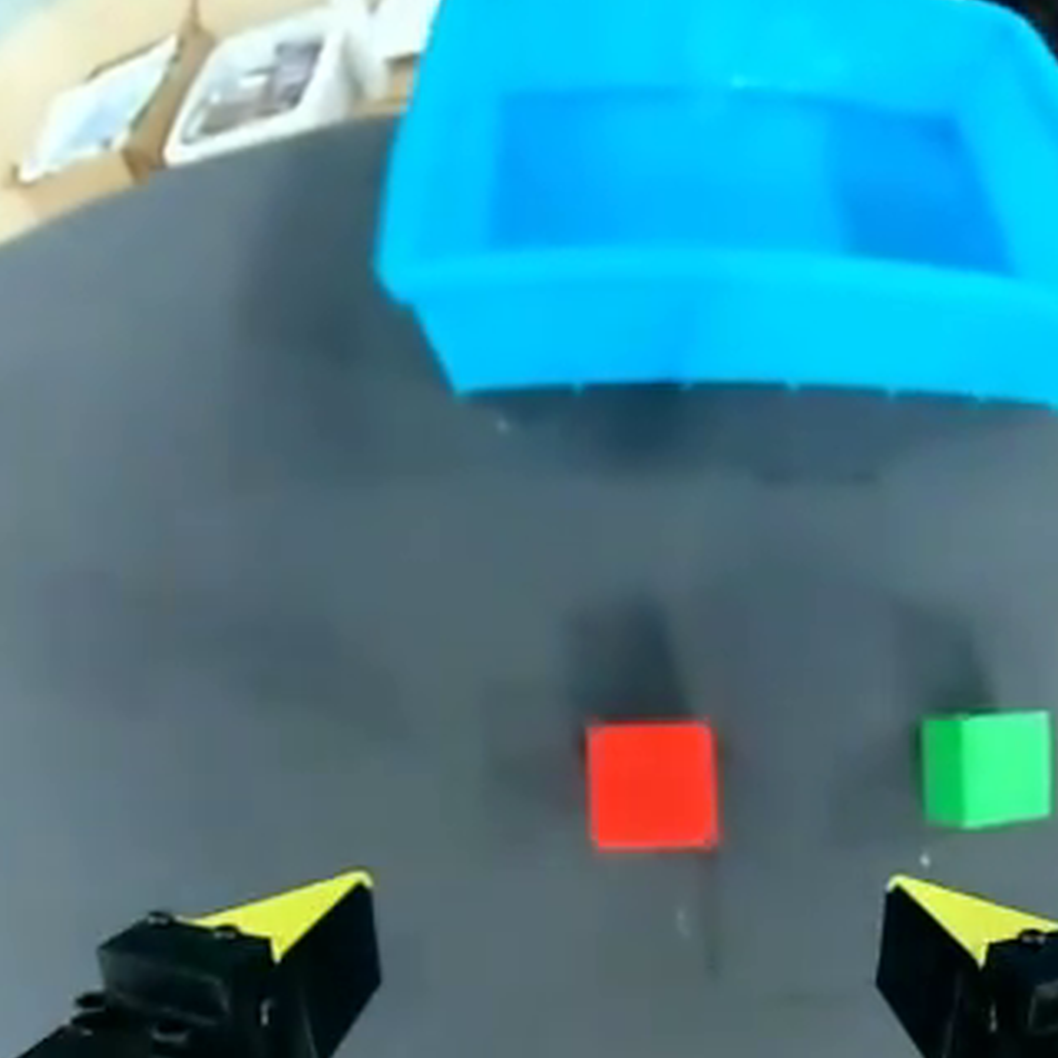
- A hand sweeping in sideways from the right side of the frame would come level with which one first, the small red cube @ <646, 772> or the green cube @ <983, 762>?
- the green cube
- A lid slides in horizontally and hides the small red cube @ <646, 772> only after hiding the green cube @ <983, 762>. From which side of the image does it enter: left or right?
- right
